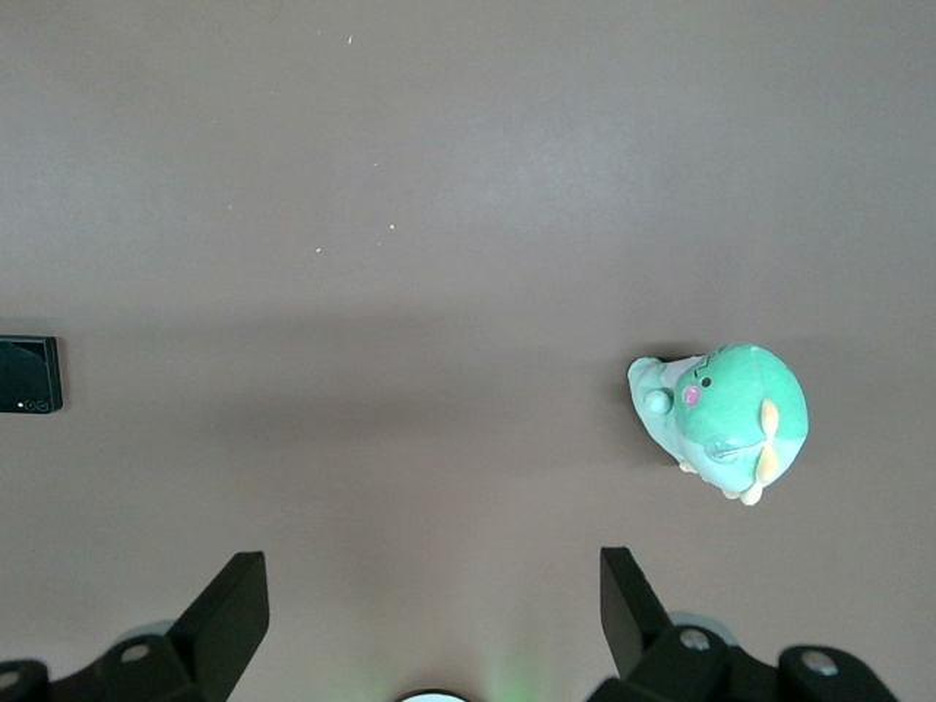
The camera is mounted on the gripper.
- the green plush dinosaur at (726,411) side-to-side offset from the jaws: right 21.6 centimeters
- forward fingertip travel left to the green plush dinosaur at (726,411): 28.3 centimeters
